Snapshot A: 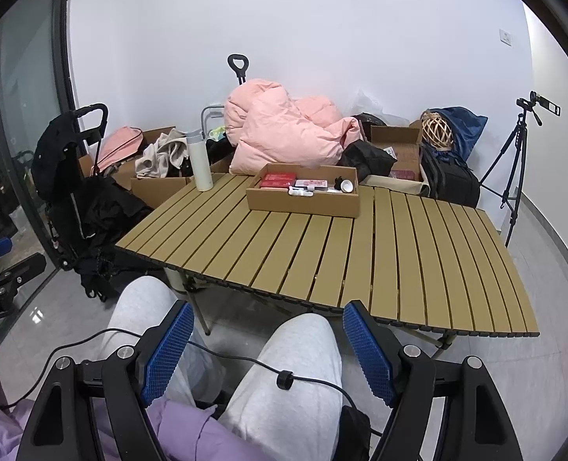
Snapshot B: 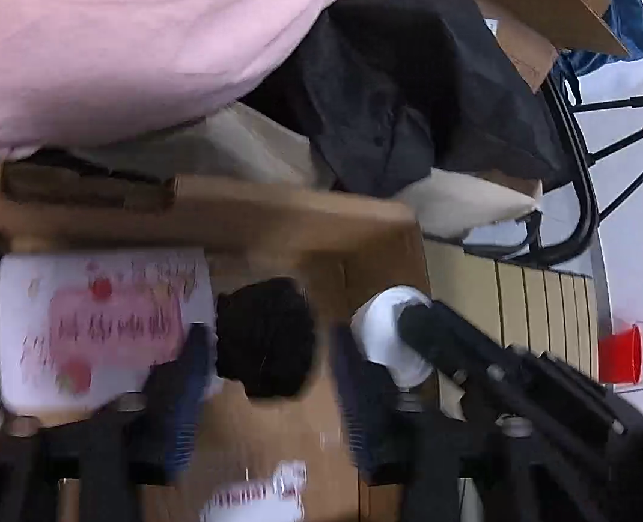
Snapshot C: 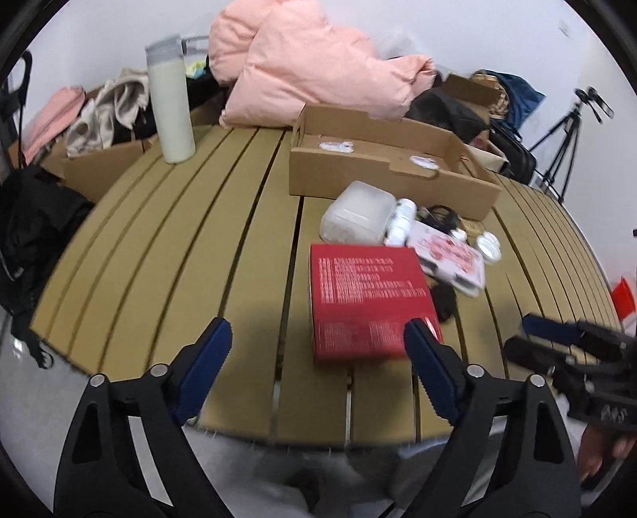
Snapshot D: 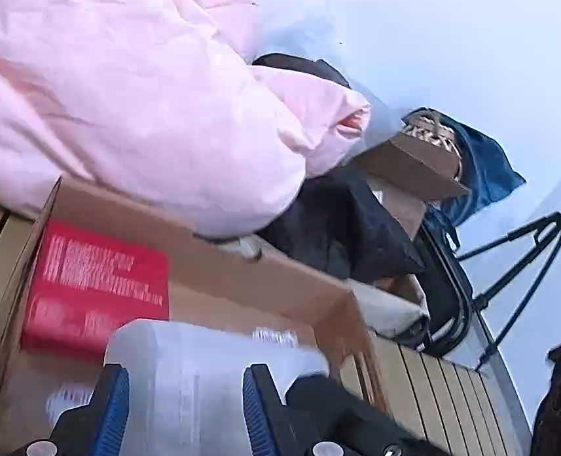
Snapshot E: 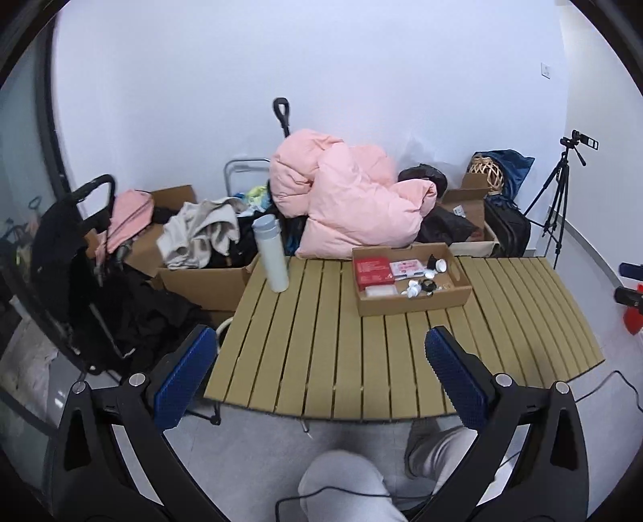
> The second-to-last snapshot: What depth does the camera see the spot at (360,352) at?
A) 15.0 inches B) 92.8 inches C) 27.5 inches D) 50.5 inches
A
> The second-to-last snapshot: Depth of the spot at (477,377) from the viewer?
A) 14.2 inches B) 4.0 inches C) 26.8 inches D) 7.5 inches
C
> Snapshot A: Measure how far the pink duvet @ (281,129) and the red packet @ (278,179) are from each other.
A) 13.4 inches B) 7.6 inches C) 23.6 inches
B
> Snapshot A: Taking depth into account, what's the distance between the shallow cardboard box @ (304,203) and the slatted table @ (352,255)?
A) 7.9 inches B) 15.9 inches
A
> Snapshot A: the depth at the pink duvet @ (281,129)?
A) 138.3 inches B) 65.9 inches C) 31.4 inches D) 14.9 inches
C
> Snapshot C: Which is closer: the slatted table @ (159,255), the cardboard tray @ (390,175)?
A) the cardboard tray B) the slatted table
B
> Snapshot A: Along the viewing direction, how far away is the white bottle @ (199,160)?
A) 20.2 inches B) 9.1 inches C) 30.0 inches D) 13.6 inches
C
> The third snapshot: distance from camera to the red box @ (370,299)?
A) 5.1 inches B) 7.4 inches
B
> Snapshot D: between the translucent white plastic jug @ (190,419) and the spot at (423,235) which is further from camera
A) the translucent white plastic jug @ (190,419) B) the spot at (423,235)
B
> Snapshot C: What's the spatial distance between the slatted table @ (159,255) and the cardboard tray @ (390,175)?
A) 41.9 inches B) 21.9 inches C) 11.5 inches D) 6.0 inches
C
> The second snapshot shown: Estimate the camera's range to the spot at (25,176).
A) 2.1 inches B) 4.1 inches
B
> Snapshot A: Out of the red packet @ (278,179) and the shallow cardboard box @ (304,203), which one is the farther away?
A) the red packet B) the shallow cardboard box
A
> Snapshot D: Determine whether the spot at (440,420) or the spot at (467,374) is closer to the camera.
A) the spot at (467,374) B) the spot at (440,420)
B
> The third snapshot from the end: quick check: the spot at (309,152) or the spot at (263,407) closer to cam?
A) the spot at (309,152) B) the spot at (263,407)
B
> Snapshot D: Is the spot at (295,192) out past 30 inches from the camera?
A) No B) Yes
A
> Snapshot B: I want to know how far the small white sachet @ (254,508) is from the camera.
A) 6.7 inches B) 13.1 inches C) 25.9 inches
A
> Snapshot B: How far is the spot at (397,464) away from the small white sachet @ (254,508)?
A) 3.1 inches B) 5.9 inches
B
